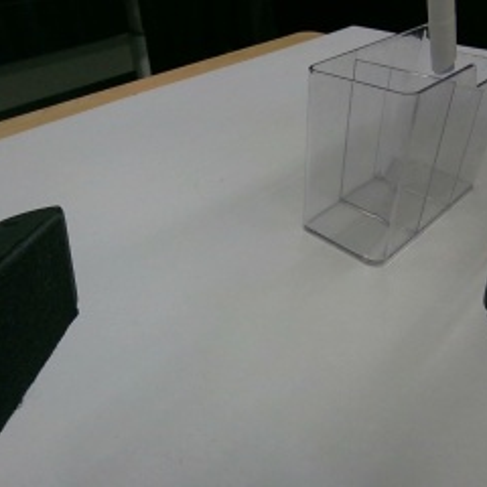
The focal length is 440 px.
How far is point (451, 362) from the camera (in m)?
0.204
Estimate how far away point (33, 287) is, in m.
0.077
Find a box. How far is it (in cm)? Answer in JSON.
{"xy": [396, 153], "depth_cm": 21.6}
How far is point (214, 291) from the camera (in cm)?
24.9
